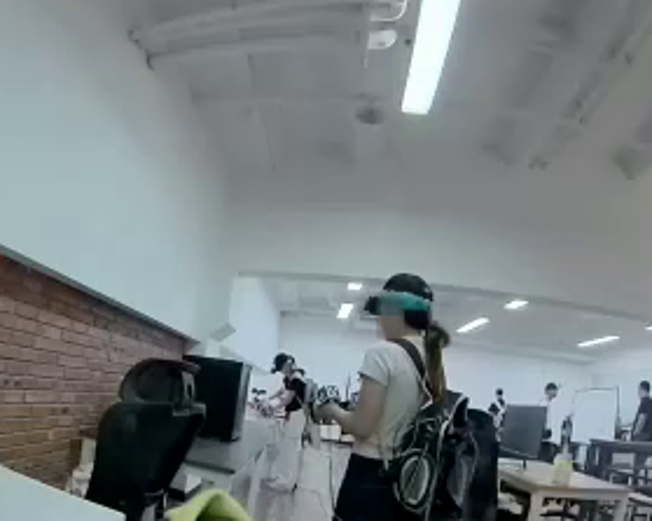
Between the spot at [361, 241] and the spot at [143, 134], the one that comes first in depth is the spot at [143, 134].
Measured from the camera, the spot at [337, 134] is 3.08 m away.
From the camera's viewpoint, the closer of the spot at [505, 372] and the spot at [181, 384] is the spot at [181, 384].
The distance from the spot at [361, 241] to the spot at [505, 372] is 3.49 m.
